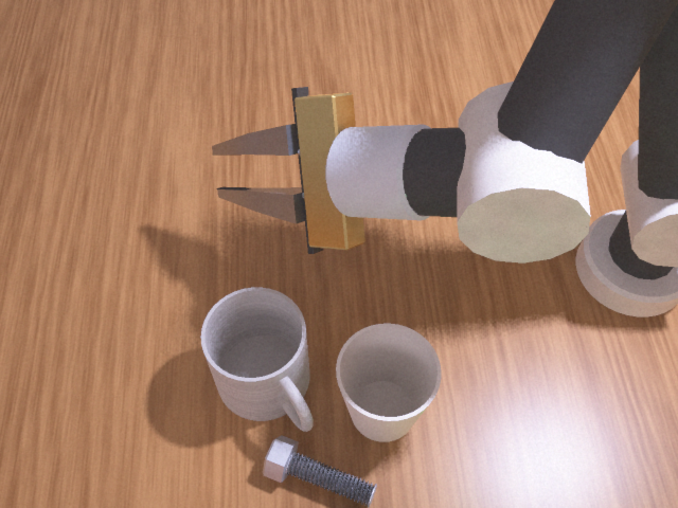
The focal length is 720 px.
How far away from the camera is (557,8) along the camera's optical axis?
40.6 centimetres

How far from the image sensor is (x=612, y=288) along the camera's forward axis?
0.657m

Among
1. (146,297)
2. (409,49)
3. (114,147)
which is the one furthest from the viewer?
(409,49)

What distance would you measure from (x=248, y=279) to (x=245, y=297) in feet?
0.329

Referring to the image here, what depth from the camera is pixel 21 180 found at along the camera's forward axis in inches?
30.23

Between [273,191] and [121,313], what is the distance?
0.205m

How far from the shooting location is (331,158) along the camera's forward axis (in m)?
0.518

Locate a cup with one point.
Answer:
(387, 379)

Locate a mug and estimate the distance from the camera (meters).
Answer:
[255,349], 0.655 meters

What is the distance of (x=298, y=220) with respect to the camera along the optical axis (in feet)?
1.880

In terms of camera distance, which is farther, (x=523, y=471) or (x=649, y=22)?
(x=523, y=471)

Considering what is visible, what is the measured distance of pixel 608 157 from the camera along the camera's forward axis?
784 mm

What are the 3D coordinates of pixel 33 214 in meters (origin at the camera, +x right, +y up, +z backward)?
(-0.316, 0.041, -0.744)

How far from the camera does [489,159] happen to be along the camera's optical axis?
0.433 m

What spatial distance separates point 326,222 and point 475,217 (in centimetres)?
15.0

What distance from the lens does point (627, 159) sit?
2.034 feet

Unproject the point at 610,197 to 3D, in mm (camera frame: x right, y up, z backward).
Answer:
(285, 59, -754)

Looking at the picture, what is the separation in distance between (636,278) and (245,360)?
0.364m

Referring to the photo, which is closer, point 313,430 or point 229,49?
point 313,430

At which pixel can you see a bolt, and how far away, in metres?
(314,472), 0.576 metres
